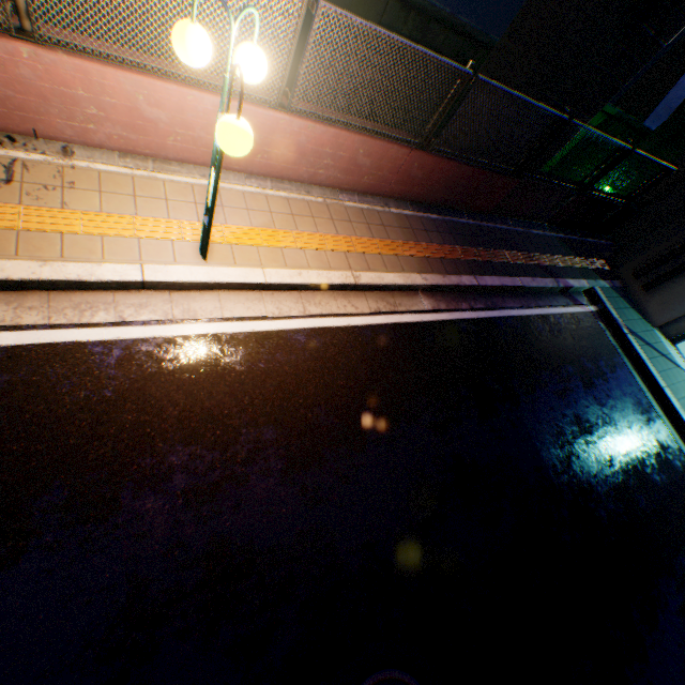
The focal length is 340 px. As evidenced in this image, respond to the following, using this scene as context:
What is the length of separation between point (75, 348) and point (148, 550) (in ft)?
6.57

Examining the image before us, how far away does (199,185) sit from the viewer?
186 inches

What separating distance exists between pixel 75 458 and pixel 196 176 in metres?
3.78

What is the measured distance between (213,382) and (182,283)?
1220 millimetres

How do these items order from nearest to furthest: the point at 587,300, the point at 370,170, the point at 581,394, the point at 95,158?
the point at 95,158 → the point at 370,170 → the point at 581,394 → the point at 587,300

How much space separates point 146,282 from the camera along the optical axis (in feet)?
12.3

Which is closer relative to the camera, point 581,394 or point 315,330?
point 315,330

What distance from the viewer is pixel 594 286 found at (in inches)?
344

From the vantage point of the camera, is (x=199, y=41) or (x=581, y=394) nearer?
(x=199, y=41)

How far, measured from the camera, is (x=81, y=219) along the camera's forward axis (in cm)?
376

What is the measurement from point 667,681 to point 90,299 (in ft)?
27.4

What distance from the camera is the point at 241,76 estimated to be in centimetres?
237

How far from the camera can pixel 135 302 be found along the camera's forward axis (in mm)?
3777

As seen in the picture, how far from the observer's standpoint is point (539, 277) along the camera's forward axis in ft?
25.2

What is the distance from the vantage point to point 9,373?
3.03 meters

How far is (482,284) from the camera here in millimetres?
6559

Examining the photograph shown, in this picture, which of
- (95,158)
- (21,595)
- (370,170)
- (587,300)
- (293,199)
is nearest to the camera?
(21,595)

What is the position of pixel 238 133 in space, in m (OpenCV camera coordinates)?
(-0.77, -1.54, 2.53)

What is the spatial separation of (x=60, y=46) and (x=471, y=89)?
4927 millimetres

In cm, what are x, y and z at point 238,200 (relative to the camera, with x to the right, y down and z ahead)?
(-149, -203, 489)

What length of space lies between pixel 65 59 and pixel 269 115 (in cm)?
210

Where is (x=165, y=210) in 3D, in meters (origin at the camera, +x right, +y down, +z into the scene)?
(-2.22, -1.65, 4.29)

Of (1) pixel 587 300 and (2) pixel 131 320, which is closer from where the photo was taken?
(2) pixel 131 320
